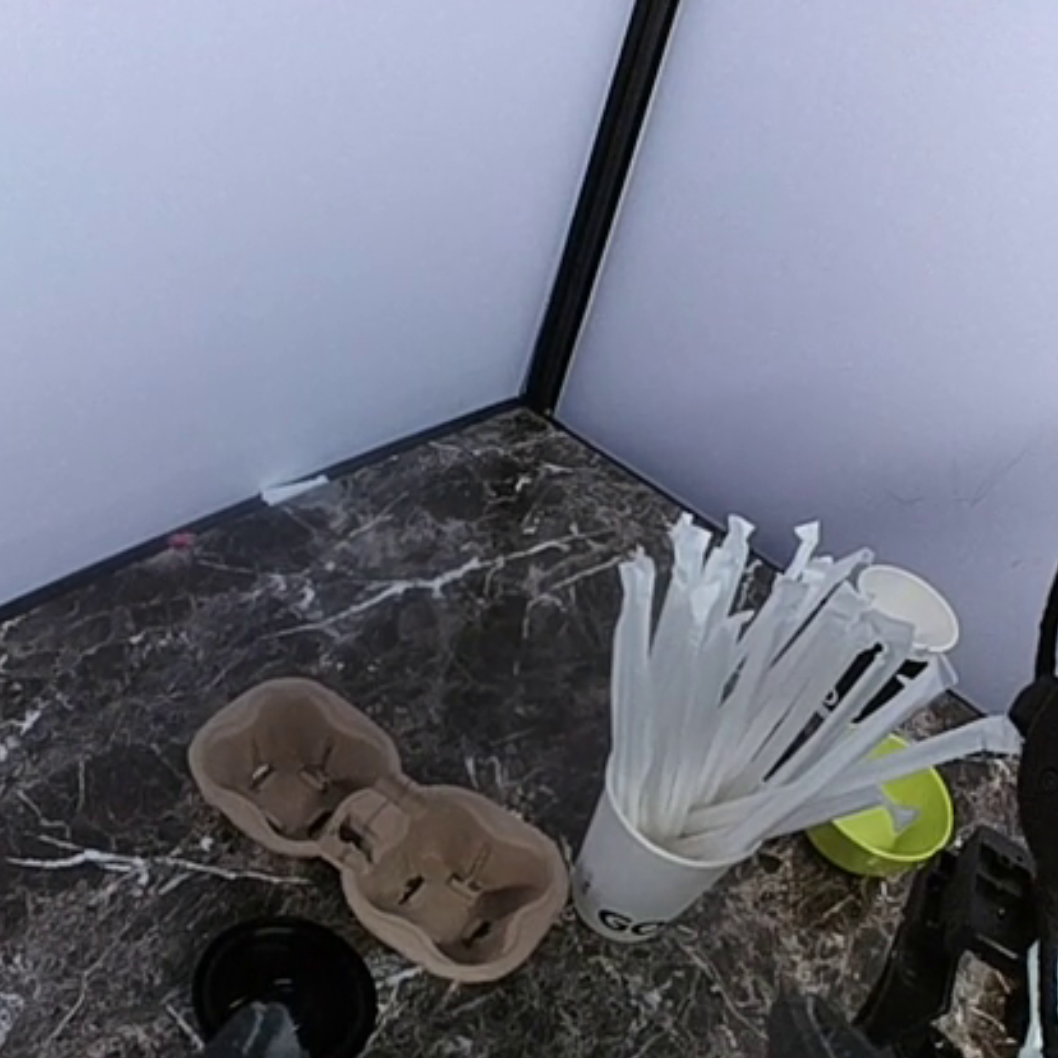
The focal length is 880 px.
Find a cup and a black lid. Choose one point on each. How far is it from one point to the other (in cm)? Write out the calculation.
Cup: pixel (632, 888), depth ≈ 42.2 cm
Black lid: pixel (287, 962), depth ≈ 40.2 cm
Difference in the image plane ≈ 17.7 cm
Depth difference = 42.2 - 40.2 = 2.0 cm
Straight-line distance = sqrt(difference in the image plane^2 + depth difference^2) = sqrt(17.7^2 + 2.0^2) = 17.8 cm
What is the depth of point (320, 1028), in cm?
38.2
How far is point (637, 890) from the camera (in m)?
0.423
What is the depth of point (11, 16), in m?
0.341
